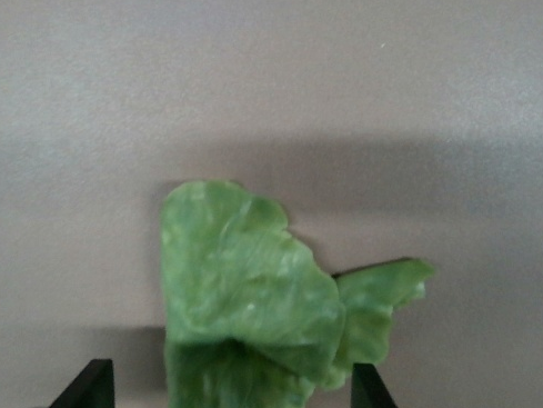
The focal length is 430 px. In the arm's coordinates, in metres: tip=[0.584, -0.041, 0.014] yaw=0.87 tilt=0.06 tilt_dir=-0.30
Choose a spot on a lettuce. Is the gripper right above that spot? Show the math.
Lettuce: at (240, 319)
Spot straight below the gripper: (233, 385)
Gap right in the image ≈ 0.003 m
Gap up in the image ≈ 0.027 m
Image right, in the arm's axes = (cos(yaw), sin(yaw)) = (cos(0.87), sin(0.87)) = (0.645, 0.764)
Image up, in the arm's axes = (-sin(yaw), cos(yaw)) = (-0.764, 0.645)
Move = gap right × image right + gap up × image up = 0.003 × (0.645, 0.764) + 0.027 × (-0.764, 0.645) = (-0.019, 0.020) m
Goal = tip + move = (0.584, -0.041) + (-0.019, 0.020) = (0.565, -0.021) m
Length of the move = √((-0.019)² + 0.020²) = 0.028 m
Lined up (within 0.02 m)? 0.028 ≥ 0.02, so no
